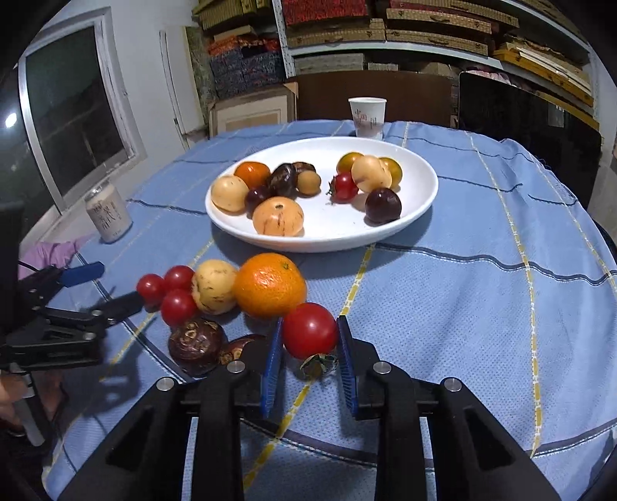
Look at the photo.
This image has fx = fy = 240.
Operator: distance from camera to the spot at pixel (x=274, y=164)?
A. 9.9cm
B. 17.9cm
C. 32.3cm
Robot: C.
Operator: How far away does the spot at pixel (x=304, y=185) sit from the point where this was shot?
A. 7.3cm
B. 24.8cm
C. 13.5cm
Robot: B.
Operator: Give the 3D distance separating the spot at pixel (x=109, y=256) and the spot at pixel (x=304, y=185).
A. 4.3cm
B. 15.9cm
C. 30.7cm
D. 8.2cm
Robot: C.
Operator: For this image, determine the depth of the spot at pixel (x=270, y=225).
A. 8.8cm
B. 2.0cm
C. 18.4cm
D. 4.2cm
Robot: C.
